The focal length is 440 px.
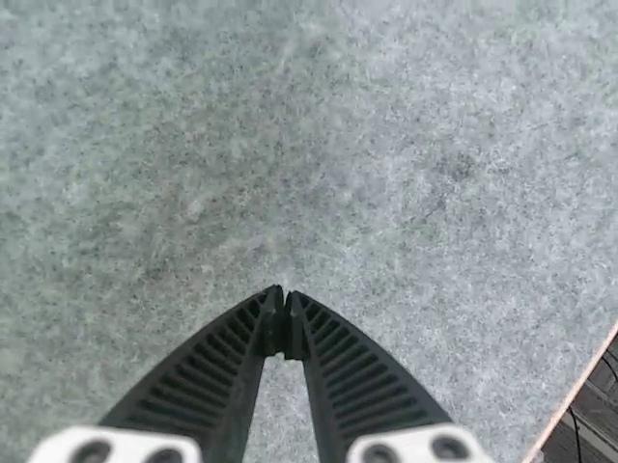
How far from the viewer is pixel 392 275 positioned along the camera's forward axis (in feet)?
0.610

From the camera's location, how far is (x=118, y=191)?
0.560ft

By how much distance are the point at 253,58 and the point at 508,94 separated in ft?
0.372

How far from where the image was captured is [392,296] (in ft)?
0.609

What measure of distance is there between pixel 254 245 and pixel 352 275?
4.3 centimetres

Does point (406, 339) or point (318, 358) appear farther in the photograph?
point (406, 339)

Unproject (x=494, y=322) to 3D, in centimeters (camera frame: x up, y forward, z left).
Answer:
(-4.2, 19.2, -8.3)

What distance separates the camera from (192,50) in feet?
0.580

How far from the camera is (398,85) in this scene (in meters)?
0.189

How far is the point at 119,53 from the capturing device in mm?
173

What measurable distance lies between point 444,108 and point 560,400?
0.139 meters

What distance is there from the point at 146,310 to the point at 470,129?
0.156m

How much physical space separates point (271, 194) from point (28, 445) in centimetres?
13.2

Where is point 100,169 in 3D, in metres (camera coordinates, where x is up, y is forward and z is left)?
(0.022, 0.170, 0.079)

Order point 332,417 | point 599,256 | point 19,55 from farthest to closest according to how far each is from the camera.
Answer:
point 599,256 → point 19,55 → point 332,417

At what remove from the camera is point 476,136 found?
0.635 ft

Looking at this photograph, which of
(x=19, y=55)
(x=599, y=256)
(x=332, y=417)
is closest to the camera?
(x=332, y=417)

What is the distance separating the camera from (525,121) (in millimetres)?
197

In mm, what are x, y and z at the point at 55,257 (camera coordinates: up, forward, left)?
(-11, 167, 94)

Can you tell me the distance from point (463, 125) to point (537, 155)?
3.7cm

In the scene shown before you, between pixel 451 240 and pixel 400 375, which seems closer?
pixel 400 375

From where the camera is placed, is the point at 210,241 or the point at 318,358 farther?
the point at 210,241

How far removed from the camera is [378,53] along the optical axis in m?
0.188
